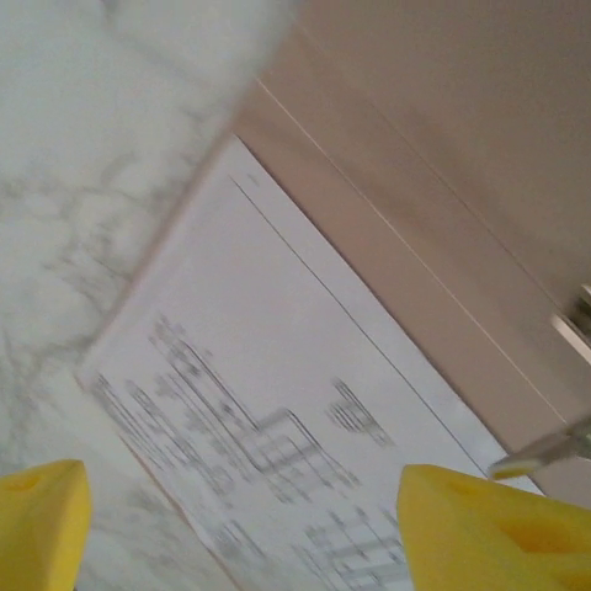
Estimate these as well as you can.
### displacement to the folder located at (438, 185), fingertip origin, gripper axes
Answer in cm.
right 5.2; up 4.6; forward 6.1

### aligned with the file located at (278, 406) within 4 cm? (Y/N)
N

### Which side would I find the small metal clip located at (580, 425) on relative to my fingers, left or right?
right

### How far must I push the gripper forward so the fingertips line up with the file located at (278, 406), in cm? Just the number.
9.9

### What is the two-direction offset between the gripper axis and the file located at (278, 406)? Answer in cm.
right 1.4; down 5.6

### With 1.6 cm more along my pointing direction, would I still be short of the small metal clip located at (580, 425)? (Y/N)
Y

